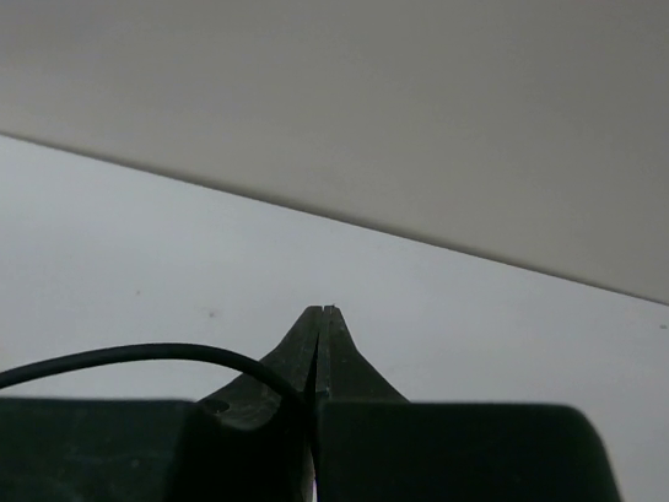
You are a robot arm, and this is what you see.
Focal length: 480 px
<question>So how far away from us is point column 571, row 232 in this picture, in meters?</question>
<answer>0.437 m</answer>
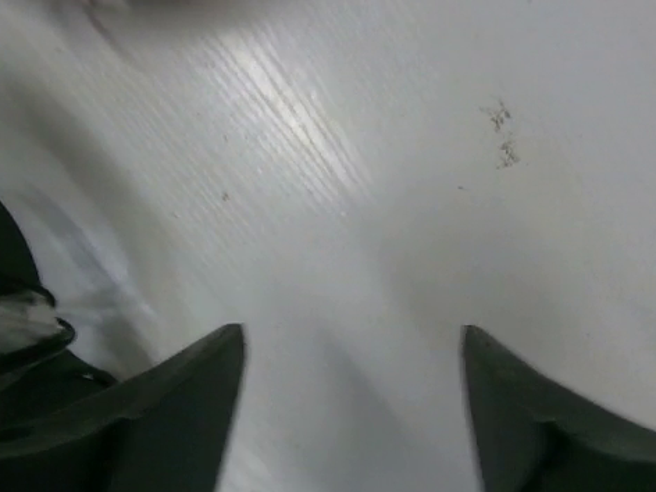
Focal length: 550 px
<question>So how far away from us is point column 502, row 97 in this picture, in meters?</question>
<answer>0.215 m</answer>
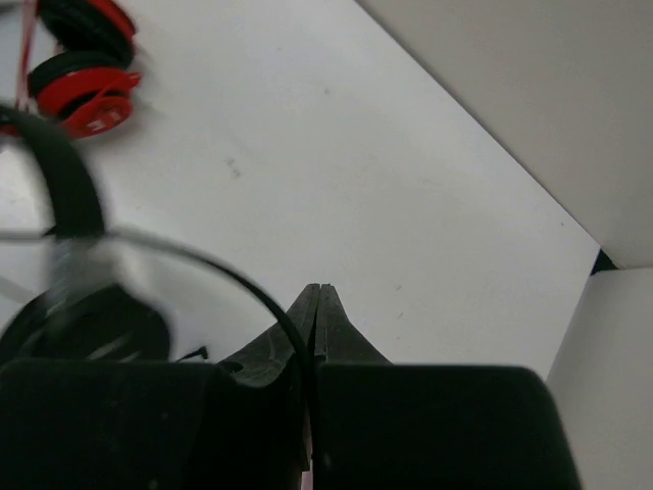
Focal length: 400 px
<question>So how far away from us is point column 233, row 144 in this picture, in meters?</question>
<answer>0.479 m</answer>
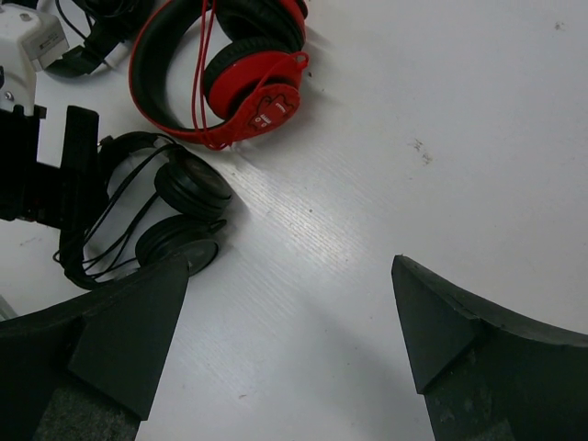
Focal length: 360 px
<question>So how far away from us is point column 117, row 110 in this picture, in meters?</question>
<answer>0.401 m</answer>
